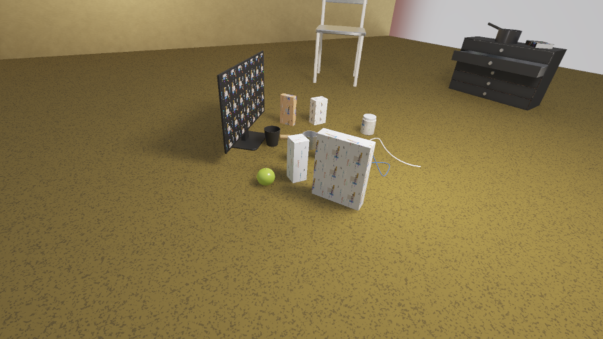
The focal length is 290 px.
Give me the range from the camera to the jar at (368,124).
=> 1.78 m.
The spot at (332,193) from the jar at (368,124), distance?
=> 0.73 m.
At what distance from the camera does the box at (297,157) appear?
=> 1.27 m.
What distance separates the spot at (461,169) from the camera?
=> 1.52 m.
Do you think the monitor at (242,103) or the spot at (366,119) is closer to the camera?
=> The monitor at (242,103).
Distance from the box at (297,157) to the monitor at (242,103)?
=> 0.46 m.
